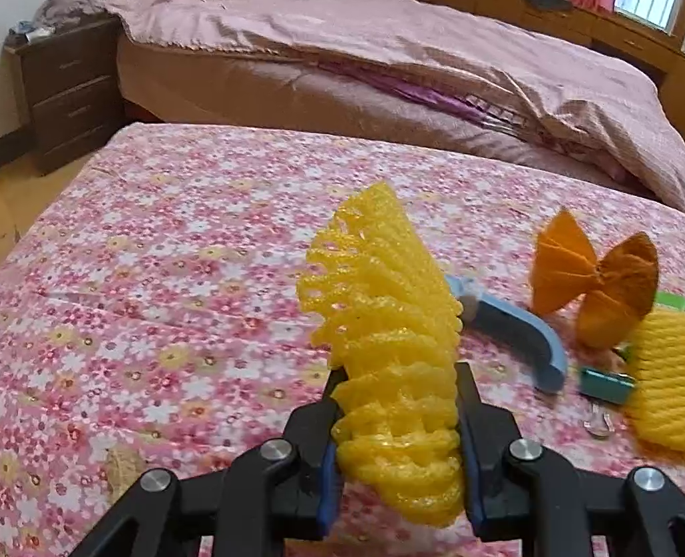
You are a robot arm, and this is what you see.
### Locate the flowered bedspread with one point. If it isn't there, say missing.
<146, 307>

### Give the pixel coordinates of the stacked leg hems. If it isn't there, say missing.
missing

